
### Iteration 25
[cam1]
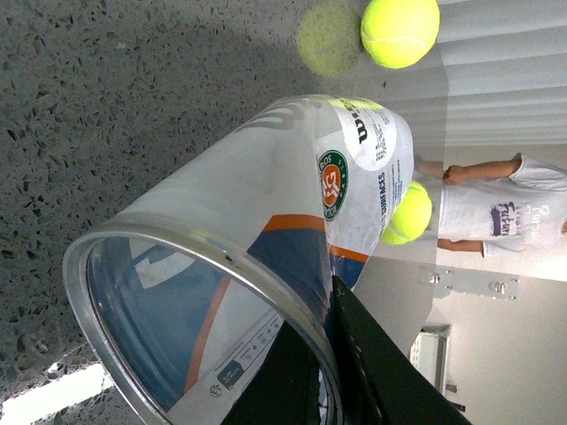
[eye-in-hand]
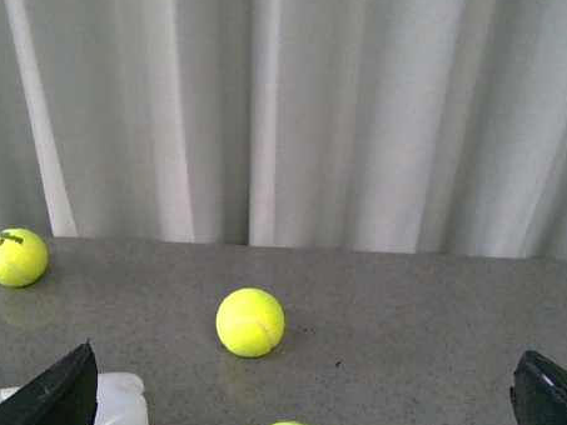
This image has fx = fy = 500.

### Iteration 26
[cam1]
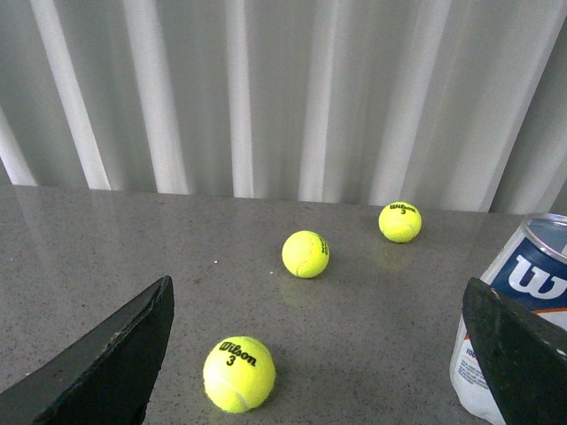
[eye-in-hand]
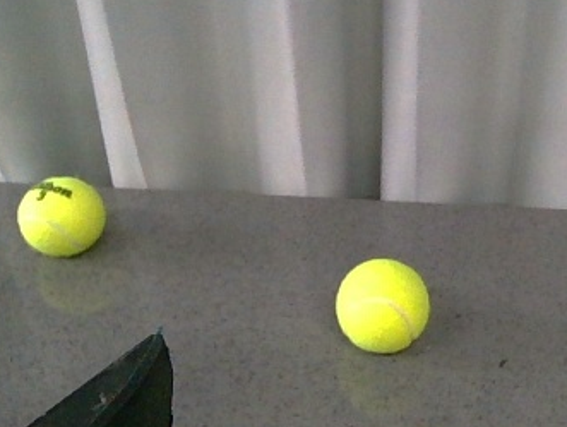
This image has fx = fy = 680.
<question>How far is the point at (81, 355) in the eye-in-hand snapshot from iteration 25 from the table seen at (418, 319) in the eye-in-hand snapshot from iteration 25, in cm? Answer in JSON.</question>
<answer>{"value_cm": 51.9}</answer>
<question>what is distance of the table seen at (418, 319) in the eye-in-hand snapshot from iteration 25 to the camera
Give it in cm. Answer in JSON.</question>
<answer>{"value_cm": 56.3}</answer>
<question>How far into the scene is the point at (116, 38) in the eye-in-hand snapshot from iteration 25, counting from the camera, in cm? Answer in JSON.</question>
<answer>{"value_cm": 59.9}</answer>
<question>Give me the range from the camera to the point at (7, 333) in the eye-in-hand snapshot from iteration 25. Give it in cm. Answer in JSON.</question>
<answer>{"value_cm": 50.1}</answer>
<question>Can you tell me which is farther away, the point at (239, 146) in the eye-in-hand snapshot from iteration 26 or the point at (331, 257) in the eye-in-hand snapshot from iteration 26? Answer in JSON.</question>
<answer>{"value": "point at (239, 146) in the eye-in-hand snapshot from iteration 26"}</answer>
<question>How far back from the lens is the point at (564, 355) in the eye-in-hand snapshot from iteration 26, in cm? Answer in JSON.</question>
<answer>{"value_cm": 47.7}</answer>
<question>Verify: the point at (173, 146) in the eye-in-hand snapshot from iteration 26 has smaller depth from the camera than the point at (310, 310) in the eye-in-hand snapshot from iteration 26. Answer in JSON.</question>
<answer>{"value": false}</answer>
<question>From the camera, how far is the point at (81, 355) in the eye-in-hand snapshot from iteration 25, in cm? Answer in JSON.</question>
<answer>{"value_cm": 8.9}</answer>
